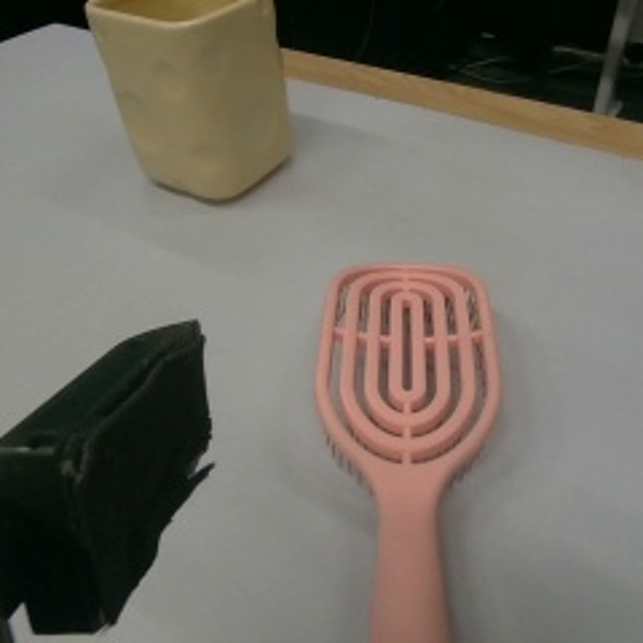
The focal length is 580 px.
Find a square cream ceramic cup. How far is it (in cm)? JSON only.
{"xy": [191, 49], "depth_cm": 29.8}
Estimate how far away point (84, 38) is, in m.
0.580
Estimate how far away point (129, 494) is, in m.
0.070
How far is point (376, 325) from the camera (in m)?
0.248
